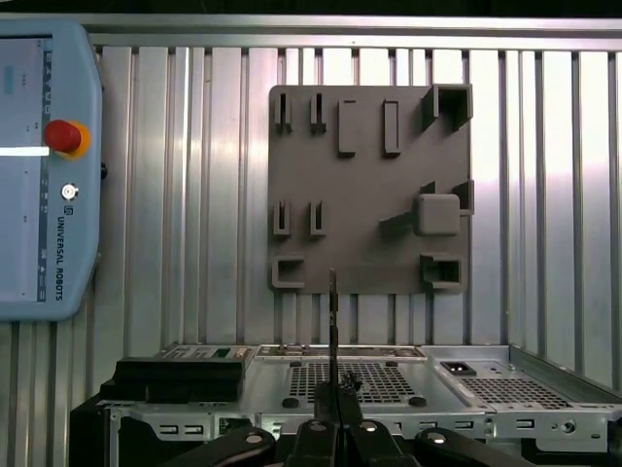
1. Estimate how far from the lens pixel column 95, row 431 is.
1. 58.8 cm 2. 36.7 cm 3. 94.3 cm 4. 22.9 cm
4
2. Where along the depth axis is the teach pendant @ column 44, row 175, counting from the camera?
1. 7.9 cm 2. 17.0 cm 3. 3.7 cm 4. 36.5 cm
4
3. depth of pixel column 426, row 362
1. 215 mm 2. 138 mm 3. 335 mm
3
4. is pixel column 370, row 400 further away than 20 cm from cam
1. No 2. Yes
2
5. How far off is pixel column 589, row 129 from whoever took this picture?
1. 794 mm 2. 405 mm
2
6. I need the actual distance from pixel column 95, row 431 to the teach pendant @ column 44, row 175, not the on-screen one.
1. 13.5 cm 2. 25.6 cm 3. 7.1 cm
2
